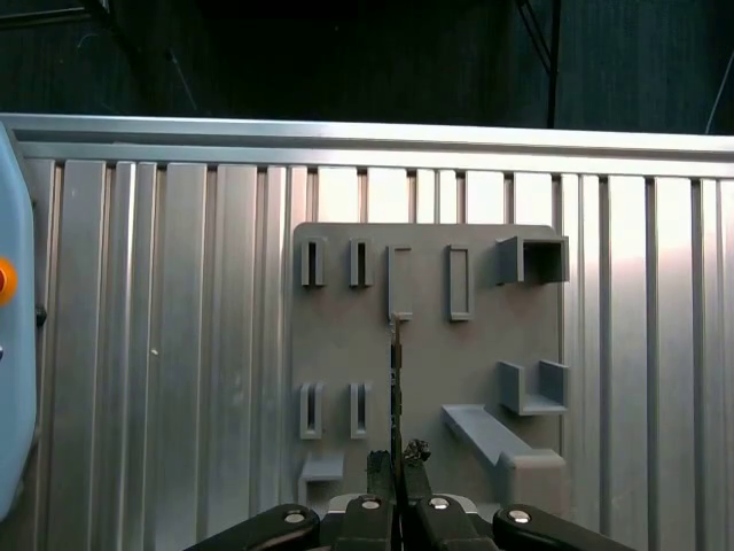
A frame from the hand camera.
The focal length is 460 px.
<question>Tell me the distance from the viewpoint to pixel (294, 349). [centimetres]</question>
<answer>about 34.5 cm</answer>
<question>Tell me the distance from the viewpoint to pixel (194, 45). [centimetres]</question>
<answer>about 115.3 cm</answer>
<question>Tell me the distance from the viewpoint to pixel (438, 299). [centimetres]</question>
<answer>about 35.0 cm</answer>
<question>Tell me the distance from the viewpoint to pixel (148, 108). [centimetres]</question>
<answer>about 114.1 cm</answer>
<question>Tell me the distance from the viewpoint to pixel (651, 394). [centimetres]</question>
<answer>about 36.2 cm</answer>
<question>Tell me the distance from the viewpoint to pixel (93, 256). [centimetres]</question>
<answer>about 34.6 cm</answer>
